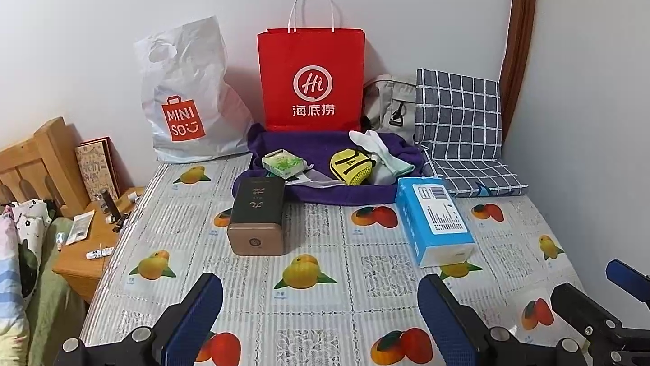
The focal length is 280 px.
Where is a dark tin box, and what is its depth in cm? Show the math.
Position in the image: (256, 215)
Endpoints: (230, 216), (282, 216)
Apparent span = 282 - 230 = 52 px
True span: about 7.8 cm
Distance from the camera = focal length * true span / apparent span = 280 * 7.8 / 52 = 42.0 cm
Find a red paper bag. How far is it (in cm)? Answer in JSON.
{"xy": [311, 82], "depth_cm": 56.7}
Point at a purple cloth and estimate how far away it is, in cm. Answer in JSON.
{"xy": [338, 193], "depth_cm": 49.3}
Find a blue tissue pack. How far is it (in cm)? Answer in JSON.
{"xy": [435, 220], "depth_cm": 40.2}
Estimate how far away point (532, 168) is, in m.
0.642
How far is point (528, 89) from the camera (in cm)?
60.5
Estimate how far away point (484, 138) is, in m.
0.609
